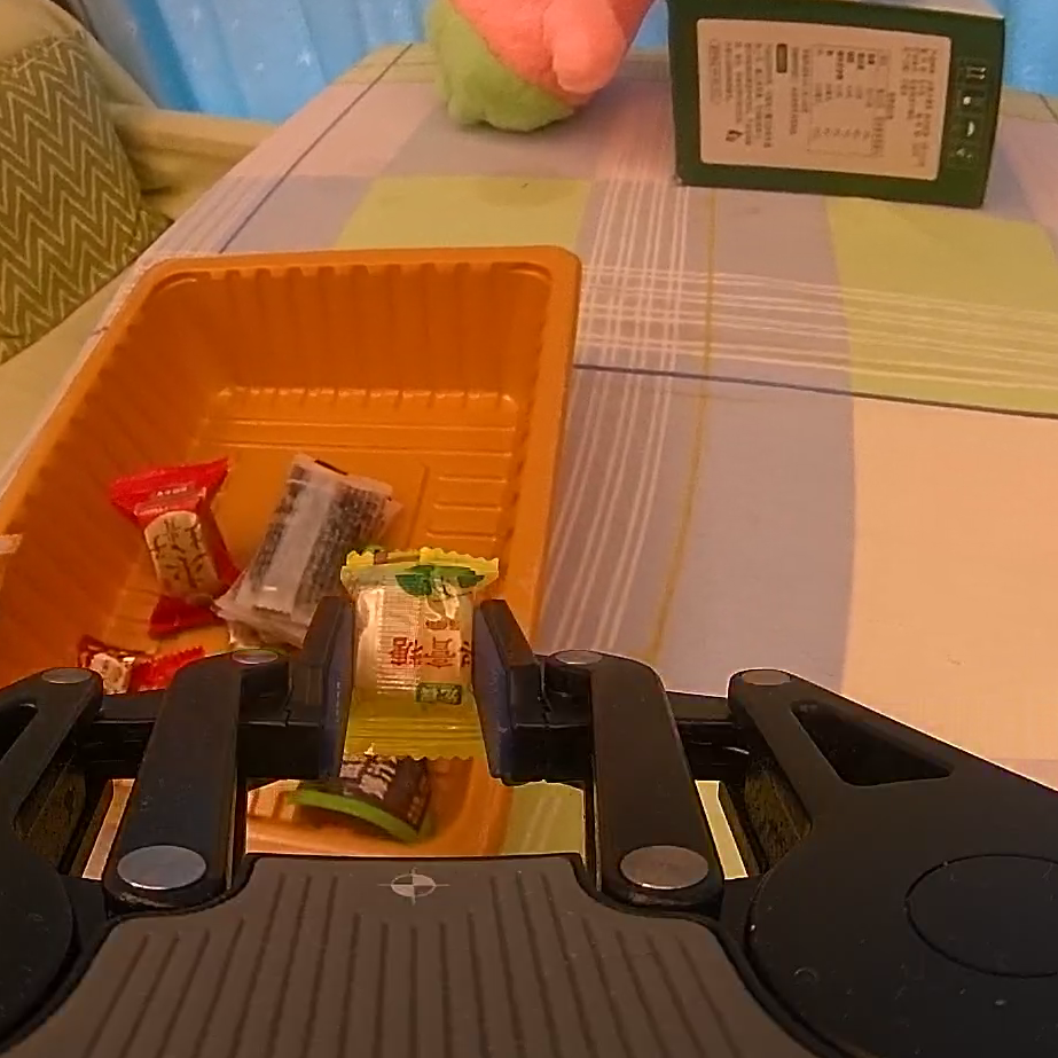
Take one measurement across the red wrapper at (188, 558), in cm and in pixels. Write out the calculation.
Real size ≈ 6.5 cm
Opposite edges: (165, 467), (205, 625)
Apparent size = √((205 - 165)² + (625 - 467)²) = 163 px
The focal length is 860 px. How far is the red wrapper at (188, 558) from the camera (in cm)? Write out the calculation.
Depth = focal length × real size / apparent size = 860 × 6.5 / 163 = 34.3 cm
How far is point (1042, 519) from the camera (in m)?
0.285
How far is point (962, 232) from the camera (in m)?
0.424
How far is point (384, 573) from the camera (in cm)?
14.5
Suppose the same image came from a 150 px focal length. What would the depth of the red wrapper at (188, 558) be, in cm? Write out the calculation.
Depth = focal length × real size / apparent size = 150 × 6.5 / 163 = 6.0 cm
